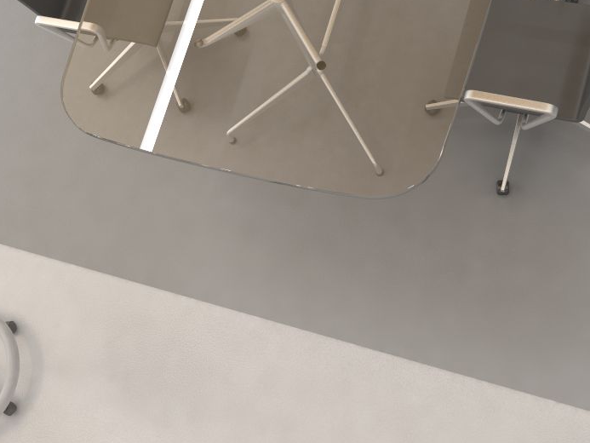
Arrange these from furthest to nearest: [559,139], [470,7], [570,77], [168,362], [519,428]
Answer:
[168,362], [559,139], [519,428], [570,77], [470,7]

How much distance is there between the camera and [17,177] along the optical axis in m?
3.43

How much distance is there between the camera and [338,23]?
7.81 ft

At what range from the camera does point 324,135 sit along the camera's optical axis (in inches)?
90.4

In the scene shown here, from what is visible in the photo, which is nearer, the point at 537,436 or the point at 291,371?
the point at 537,436

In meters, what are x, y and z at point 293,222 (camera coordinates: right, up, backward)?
(-0.01, -0.01, -3.02)

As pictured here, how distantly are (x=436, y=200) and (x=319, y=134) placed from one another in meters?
0.78

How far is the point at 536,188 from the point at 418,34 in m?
0.86

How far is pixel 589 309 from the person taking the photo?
264cm

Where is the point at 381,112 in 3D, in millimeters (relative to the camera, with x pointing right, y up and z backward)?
(261, 326, -2265)

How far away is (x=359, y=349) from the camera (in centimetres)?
283

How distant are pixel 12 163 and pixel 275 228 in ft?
4.24

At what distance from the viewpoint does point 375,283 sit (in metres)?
2.87

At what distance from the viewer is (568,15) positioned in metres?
2.49

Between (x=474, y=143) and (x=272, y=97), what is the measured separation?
36.8 inches

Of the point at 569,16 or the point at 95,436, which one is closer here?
the point at 569,16

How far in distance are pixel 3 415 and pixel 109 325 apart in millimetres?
577

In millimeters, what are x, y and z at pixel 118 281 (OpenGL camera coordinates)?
(-731, -250, -3173)

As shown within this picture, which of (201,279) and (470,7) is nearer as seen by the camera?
(470,7)

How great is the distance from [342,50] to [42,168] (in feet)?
5.50

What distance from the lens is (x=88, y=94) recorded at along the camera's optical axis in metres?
2.56

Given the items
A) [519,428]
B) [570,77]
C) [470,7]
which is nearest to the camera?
[470,7]

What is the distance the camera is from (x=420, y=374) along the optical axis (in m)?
2.75
